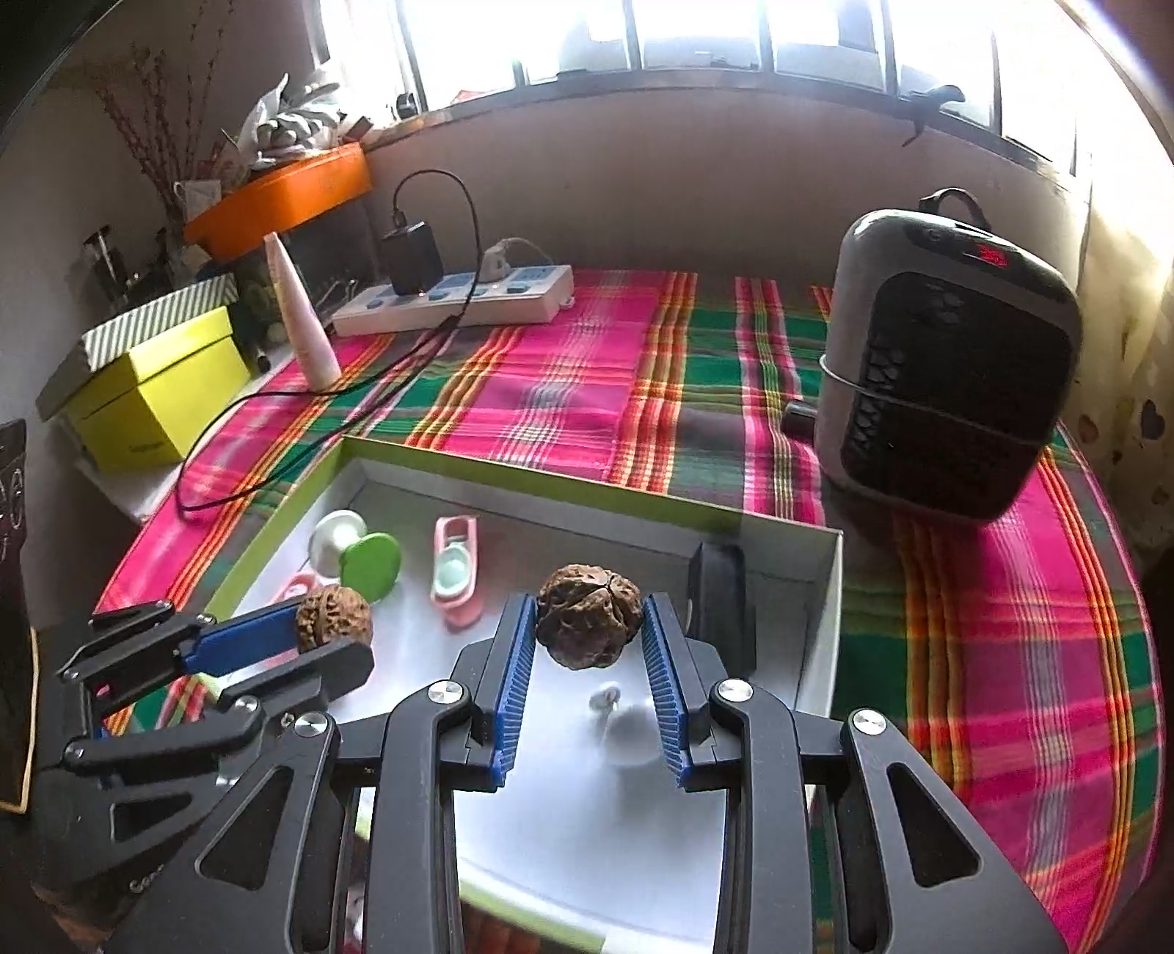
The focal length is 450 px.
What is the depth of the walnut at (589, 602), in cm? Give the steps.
Real size ≈ 2.6 cm
Endpoints: (588, 667), (591, 565)
Size in the image = √((591 - 588)² + (667 - 565)²) = 102 px
Distance = focal length × real size / size in the image = 450 × 2.6 / 102 = 11.5 cm
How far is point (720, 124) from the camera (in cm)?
33.1
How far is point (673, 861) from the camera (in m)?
0.105
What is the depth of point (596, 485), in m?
0.171
